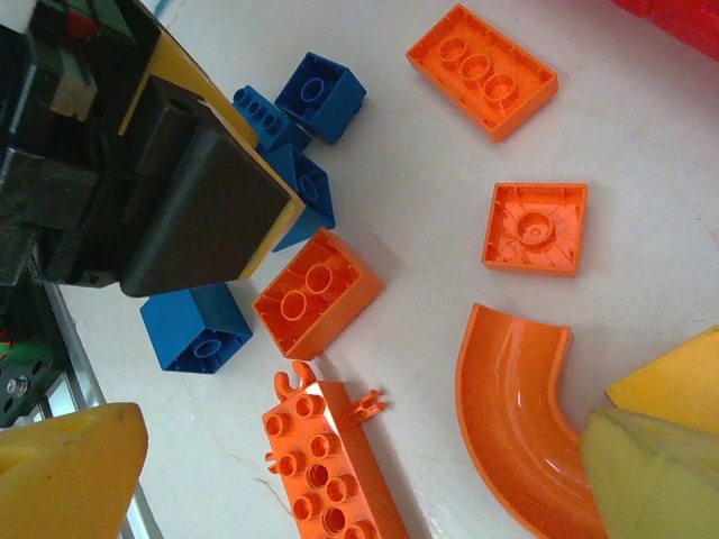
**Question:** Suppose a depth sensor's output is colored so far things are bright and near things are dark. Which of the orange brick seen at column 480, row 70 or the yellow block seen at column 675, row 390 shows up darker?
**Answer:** the yellow block

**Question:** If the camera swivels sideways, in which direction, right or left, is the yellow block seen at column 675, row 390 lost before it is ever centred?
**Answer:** left

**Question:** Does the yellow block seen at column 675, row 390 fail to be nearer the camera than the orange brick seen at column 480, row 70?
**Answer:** no

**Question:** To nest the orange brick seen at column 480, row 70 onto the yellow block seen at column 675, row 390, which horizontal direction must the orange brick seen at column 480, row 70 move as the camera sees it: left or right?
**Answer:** right

